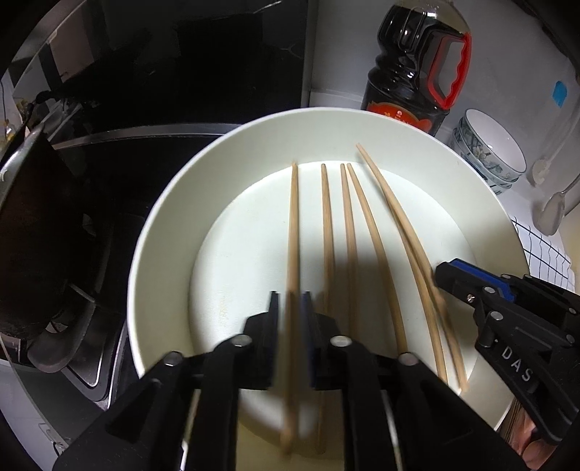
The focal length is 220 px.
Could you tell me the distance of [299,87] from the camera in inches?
7.98

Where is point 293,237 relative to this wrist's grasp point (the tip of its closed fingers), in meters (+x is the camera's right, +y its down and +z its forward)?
(0.003, -0.039, 0.040)

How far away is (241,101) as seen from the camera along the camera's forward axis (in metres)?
0.229

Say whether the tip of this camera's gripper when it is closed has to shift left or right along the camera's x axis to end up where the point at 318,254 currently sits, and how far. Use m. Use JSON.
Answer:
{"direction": "right", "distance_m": 0.021}

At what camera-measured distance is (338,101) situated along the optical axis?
271mm

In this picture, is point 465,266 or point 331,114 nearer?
point 465,266

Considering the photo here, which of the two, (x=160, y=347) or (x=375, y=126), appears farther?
(x=375, y=126)

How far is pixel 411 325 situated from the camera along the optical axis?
142mm

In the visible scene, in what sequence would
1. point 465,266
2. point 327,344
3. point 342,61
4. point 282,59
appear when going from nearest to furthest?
point 327,344
point 465,266
point 282,59
point 342,61

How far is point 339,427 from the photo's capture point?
10.8cm

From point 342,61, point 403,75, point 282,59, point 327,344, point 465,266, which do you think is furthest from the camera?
point 342,61

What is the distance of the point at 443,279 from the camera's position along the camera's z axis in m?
0.126

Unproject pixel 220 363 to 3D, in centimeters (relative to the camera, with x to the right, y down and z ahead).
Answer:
(-2.3, 4.1, 6.4)

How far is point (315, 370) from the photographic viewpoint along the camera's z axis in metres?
0.068

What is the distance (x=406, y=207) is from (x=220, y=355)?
0.646 ft

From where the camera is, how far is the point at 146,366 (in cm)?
7.6

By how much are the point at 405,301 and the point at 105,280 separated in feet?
0.769

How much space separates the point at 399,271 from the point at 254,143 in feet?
0.502

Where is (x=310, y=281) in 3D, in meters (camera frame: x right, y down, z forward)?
(0.015, 0.028, 0.157)

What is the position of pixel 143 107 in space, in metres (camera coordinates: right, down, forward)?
(-0.227, -0.209, 0.240)

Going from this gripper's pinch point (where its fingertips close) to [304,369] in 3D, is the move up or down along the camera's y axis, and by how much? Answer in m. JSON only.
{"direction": "down", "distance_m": 0.049}

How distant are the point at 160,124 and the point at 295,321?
34.2cm

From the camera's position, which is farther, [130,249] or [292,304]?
[130,249]

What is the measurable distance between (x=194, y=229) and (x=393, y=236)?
0.160 metres

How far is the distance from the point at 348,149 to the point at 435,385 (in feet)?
0.657

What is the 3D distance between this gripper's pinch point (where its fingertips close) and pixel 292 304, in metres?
0.018

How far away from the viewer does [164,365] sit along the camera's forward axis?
60 millimetres
